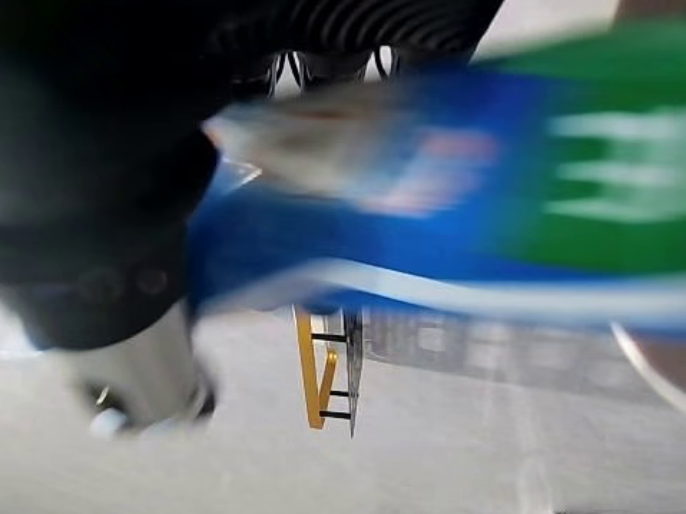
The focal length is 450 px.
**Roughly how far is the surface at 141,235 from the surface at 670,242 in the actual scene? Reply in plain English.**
~3.3 inches

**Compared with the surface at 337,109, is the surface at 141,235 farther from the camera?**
No

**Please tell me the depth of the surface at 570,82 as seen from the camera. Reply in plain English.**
Maybe 3.4 inches.

